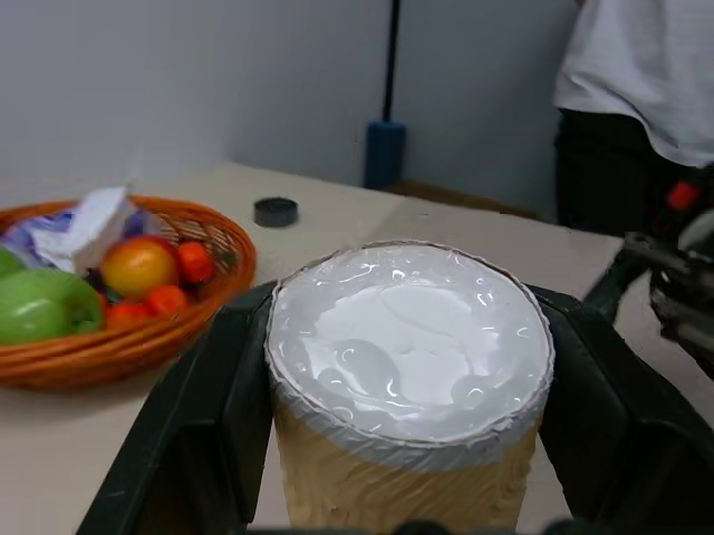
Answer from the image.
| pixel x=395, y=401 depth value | 0.067m |
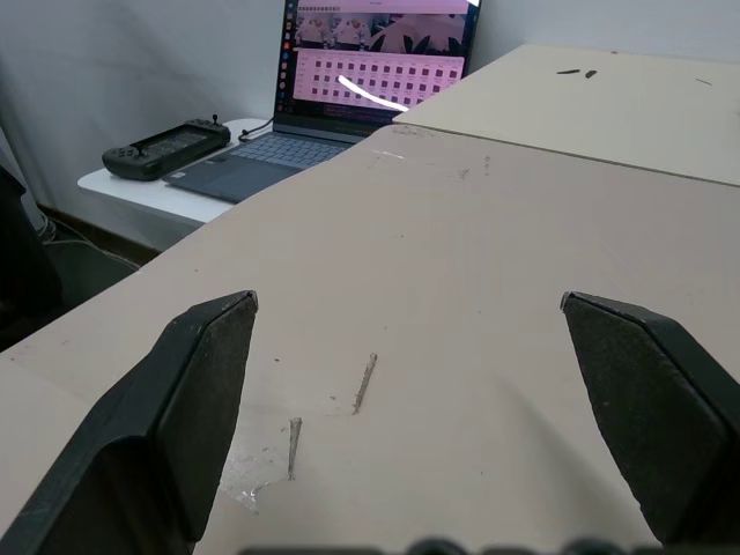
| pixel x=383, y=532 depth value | 0.108m |
